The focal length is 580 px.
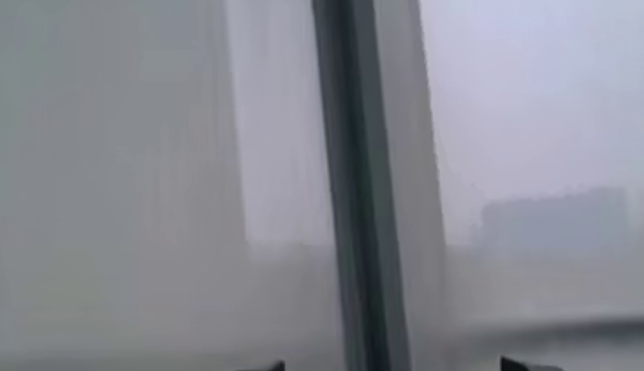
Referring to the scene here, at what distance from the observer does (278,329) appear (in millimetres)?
941

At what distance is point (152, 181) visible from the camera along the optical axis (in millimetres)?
1072

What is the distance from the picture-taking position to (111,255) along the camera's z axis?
3.632 feet

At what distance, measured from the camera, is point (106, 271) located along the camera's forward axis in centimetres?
110.9

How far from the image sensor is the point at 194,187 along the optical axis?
40.64 inches

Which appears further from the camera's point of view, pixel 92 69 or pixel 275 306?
pixel 92 69

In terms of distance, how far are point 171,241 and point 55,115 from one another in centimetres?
36.7

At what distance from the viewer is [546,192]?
78.0 cm

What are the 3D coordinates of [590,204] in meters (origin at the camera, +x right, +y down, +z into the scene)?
(0.360, 0.025, 0.751)

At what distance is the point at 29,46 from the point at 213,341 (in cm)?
70.3

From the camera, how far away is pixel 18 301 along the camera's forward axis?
120.5 centimetres

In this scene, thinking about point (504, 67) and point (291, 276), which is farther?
point (291, 276)

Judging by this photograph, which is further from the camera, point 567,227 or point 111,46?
point 111,46

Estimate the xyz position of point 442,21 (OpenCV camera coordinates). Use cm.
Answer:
(17.7, -23.7, 85.7)

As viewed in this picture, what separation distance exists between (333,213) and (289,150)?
125mm

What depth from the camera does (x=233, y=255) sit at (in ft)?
3.260

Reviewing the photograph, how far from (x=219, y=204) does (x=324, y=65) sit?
29.5cm
